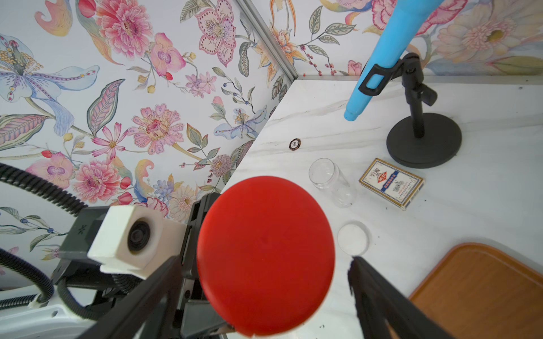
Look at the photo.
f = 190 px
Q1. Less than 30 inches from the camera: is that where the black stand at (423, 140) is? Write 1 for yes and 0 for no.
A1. 1

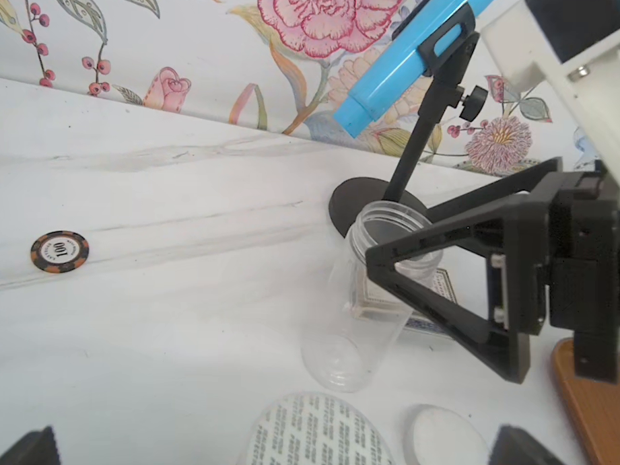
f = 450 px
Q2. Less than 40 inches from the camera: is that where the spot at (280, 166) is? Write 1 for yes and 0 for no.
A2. 1

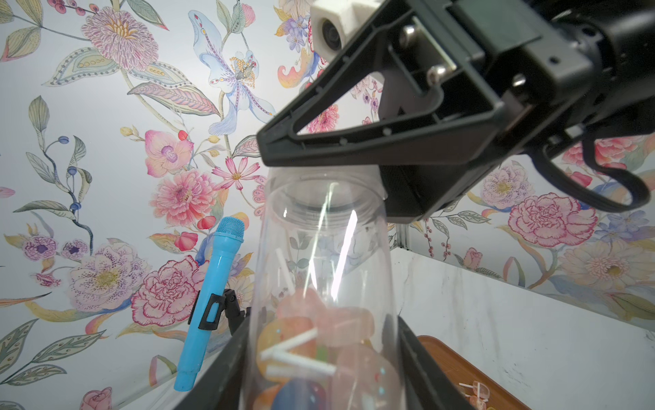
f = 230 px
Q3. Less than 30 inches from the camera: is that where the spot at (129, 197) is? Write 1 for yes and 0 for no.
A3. 1

